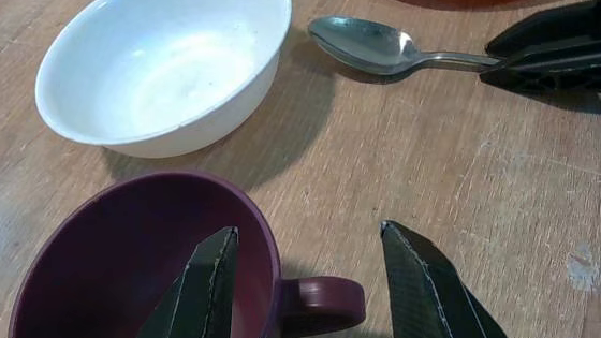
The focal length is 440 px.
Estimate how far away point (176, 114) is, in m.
0.272
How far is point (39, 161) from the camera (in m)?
0.284
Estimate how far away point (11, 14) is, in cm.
41.9
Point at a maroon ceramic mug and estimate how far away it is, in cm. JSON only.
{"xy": [114, 230], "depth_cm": 17.6}
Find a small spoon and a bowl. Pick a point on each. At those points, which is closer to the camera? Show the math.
Small spoon: at (371, 47), depth: about 24.9 cm
Bowl: at (166, 61), depth: about 29.7 cm
Compare the depths: 24.9 < 29.7
Closer to the camera: small spoon
